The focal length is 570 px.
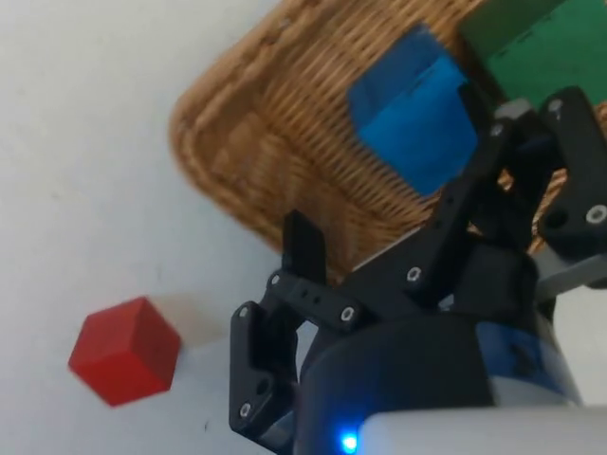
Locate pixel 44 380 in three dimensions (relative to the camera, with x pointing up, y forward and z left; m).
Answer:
(-0.114, 0.462, 0.208)

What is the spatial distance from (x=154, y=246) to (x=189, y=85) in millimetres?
117

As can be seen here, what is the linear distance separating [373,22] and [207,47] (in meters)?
0.086

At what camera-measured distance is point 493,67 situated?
23.5 cm

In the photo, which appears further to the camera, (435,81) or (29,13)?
(29,13)

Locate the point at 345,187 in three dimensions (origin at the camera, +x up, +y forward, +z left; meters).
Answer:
(0.029, 0.332, -0.023)

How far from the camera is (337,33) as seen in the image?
0.281 metres

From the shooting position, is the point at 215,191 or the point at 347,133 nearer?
the point at 215,191

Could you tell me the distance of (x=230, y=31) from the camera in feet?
0.964

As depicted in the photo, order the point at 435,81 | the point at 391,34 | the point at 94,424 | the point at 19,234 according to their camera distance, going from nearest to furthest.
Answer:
the point at 435,81, the point at 391,34, the point at 19,234, the point at 94,424

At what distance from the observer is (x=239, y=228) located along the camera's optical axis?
0.370m

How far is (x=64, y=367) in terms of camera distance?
453 millimetres

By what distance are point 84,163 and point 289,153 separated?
123 mm

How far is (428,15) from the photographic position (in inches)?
10.88

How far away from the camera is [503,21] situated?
0.804 feet

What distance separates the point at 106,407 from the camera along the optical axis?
19.03 inches

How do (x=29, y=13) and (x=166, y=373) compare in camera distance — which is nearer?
(x=29, y=13)

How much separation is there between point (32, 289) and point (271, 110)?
8.75 inches

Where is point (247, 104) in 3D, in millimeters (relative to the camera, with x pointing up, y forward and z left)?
(68, 295, 30)

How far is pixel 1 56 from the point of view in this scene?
0.987 ft

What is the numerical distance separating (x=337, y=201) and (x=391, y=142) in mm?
83

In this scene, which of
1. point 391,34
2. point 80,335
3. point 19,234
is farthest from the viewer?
point 80,335

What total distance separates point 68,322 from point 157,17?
23.8 centimetres
